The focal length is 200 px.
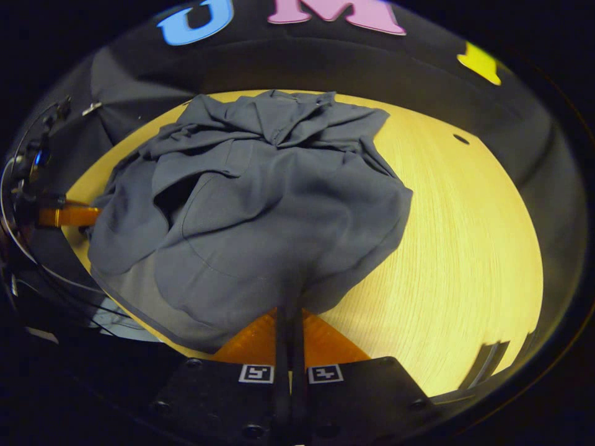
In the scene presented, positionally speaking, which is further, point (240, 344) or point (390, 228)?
point (390, 228)

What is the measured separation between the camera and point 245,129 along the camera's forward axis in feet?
0.85

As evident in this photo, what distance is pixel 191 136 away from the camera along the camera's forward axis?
274mm

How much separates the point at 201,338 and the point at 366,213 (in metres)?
0.19

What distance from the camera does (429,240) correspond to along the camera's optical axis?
0.18 metres

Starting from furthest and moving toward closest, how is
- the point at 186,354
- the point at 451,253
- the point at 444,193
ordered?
1. the point at 444,193
2. the point at 451,253
3. the point at 186,354

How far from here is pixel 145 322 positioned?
117 millimetres

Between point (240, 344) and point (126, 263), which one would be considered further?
point (126, 263)

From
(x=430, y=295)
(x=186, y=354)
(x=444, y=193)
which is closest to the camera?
(x=186, y=354)

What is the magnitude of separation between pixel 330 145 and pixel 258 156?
0.10 m

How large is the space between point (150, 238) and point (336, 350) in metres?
0.20

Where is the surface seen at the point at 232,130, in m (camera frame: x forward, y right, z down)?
(0.272, -0.101, -0.168)

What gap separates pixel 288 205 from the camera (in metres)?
0.19

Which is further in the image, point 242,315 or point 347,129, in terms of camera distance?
point 347,129

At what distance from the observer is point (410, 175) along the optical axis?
24.5cm

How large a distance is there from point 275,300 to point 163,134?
0.34m

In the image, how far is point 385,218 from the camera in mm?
172

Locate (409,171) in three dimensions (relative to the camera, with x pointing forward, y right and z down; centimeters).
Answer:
(25.0, 16.5, -8.5)

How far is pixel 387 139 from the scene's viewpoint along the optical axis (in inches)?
12.28

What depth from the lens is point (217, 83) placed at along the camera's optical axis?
1.796 ft

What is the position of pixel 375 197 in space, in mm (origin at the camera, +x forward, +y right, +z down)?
(177, 74, -27)

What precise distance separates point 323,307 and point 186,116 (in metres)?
0.41

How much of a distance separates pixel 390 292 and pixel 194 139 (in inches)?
13.77
